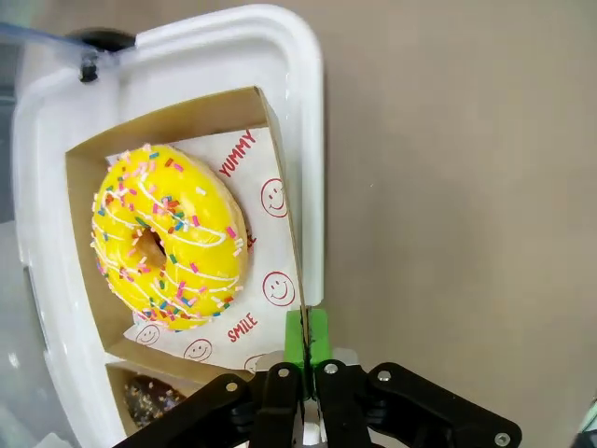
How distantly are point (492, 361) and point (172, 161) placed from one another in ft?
0.785

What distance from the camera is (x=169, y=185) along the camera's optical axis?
0.140 m

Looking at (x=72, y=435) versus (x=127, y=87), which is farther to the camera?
(x=72, y=435)

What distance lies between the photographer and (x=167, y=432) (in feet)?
0.248

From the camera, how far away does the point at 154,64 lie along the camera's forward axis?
204 millimetres

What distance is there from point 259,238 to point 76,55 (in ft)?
0.542

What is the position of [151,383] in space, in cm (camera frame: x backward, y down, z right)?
(-22.8, 12.1, -11.4)

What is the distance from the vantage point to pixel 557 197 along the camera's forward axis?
0.172 metres

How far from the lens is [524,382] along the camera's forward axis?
0.197 m

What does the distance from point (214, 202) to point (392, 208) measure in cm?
10.9

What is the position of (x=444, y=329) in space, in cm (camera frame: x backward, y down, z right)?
(-20.4, 6.7, 9.8)

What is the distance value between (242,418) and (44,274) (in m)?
0.303

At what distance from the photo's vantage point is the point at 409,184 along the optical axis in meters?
0.194

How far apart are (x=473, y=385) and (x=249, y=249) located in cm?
18.9

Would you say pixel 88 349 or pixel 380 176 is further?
pixel 88 349

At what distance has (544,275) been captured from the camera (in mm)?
183

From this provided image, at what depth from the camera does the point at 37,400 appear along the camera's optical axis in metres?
0.264

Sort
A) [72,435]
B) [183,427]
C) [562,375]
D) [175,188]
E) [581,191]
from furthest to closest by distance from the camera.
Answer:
[72,435] → [562,375] → [581,191] → [175,188] → [183,427]

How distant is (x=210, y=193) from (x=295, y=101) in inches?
2.99

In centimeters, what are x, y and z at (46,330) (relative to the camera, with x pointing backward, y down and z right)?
(-27.9, 11.0, -27.0)

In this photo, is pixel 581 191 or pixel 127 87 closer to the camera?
pixel 581 191

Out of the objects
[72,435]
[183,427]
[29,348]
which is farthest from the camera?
[72,435]

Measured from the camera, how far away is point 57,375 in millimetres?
289
